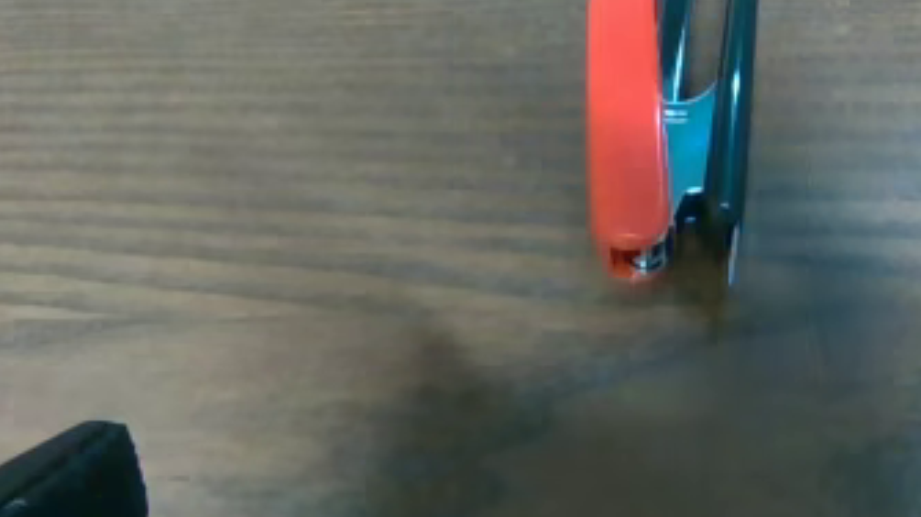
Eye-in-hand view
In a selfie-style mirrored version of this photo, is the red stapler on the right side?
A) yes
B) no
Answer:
B
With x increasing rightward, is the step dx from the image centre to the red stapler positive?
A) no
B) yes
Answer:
B
